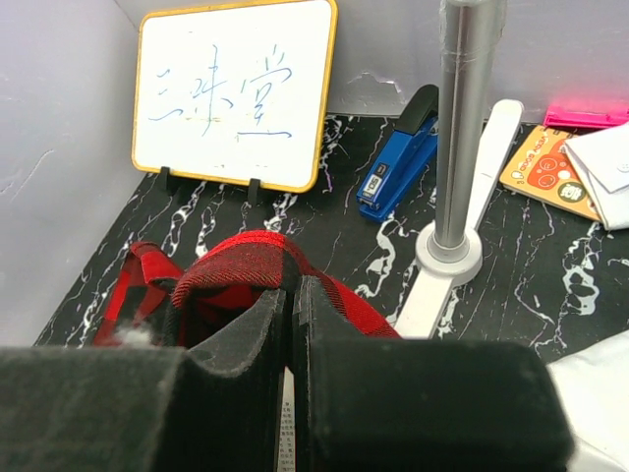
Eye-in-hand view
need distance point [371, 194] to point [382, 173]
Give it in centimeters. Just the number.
2.4
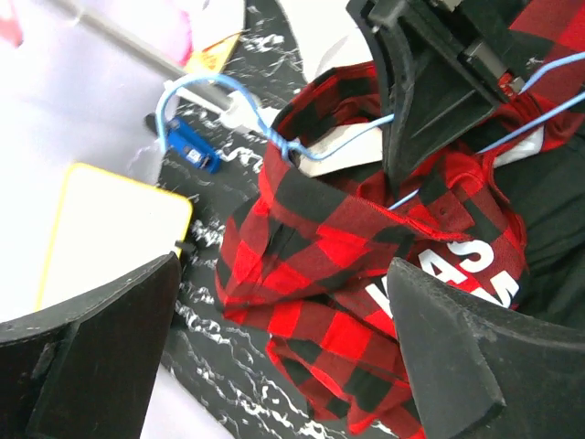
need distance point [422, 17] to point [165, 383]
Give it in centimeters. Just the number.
63.5
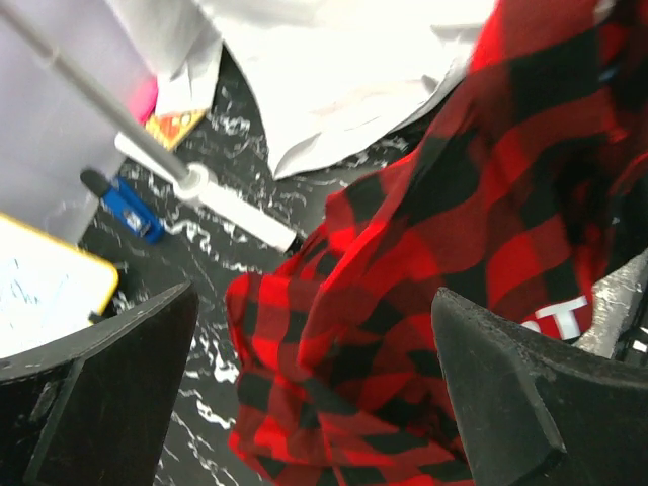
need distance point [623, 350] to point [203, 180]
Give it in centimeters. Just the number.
51.0
